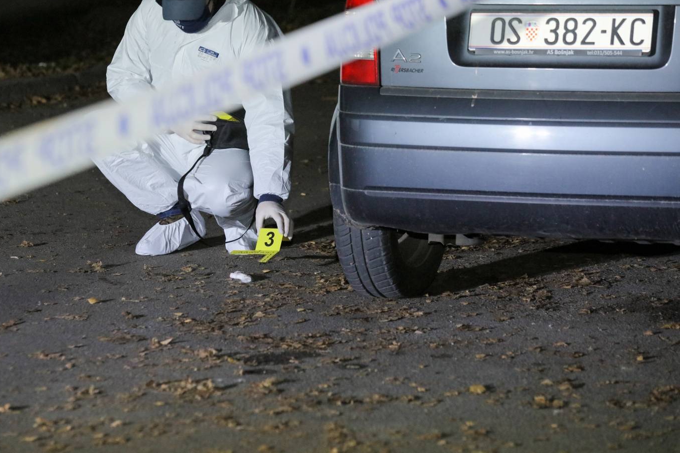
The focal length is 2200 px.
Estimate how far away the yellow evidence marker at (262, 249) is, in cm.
917.2
